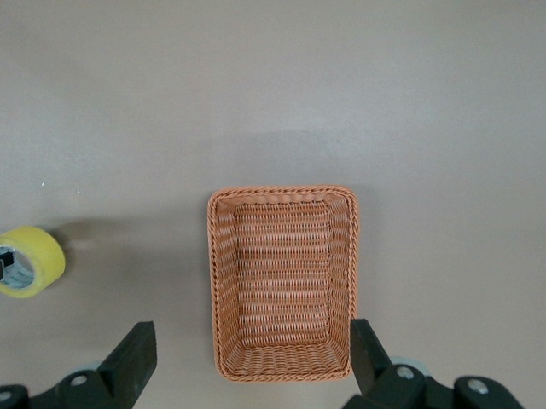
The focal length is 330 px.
- What's the distance to the spot at pixel 402,299 from the camera position?
A. 23.9 inches
B. 10.9 inches
C. 52.3 inches
- A
- What's the distance to the tape at 31,260 from the camera position?
A. 20.6 inches
B. 13.5 inches
- A
- What's the distance to the spot at pixel 46,29 from the camera position?
A. 21.9 inches
B. 13.6 inches
- A
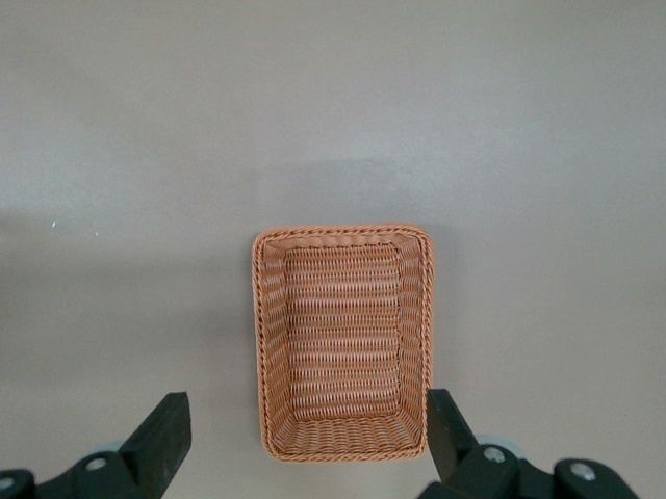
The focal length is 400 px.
- What's the distance to the spot at pixel 425,280 from the camera position?
A. 13.4 inches
B. 21.2 inches
- B
- What's the distance to the basket at 344,230 from the camera position?
A. 21.9 inches
B. 5.0 inches
C. 10.4 inches
- A
- What's the distance to the spot at pixel 450,142 from the camera position?
A. 191.8 inches
B. 46.3 inches
C. 94.2 inches
D. 22.7 inches
- D
